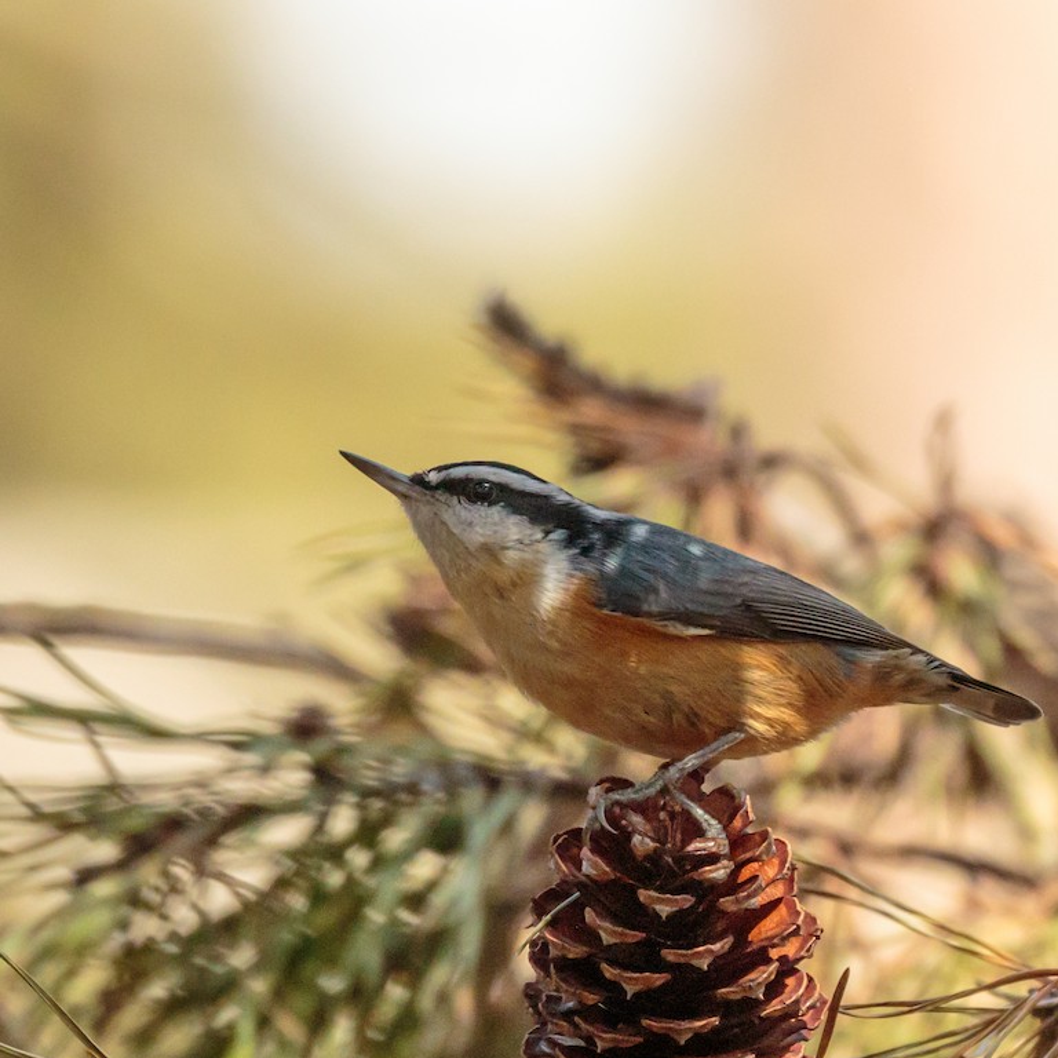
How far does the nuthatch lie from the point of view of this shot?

About 16.1 inches.

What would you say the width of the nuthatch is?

About 1.4 inches.

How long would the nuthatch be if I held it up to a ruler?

About 4.8 inches.

